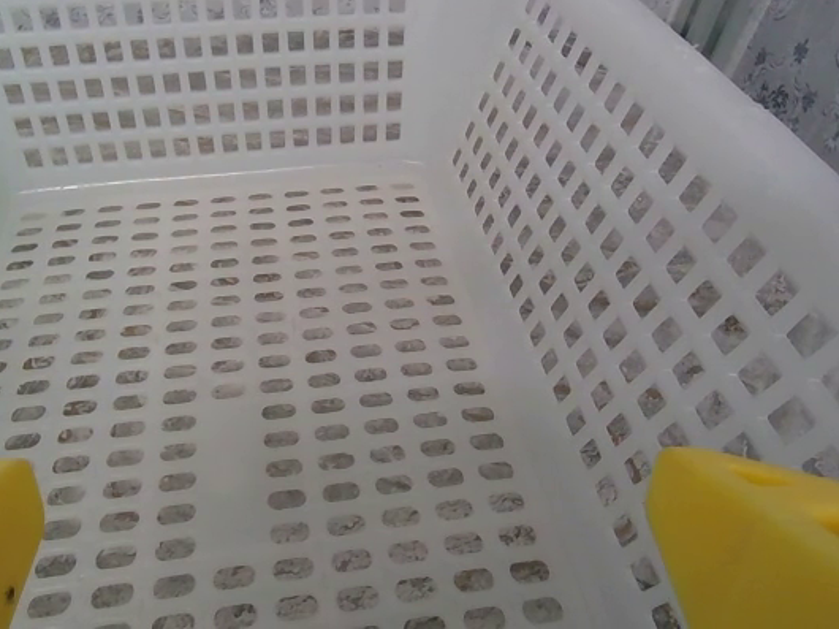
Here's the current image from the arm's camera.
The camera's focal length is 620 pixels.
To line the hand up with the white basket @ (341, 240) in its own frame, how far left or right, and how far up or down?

Right: 0.1 cm and down: 3.3 cm

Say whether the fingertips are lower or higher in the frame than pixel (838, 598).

Higher

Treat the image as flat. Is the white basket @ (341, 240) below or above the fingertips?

Above

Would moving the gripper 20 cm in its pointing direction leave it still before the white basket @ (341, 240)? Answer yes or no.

No

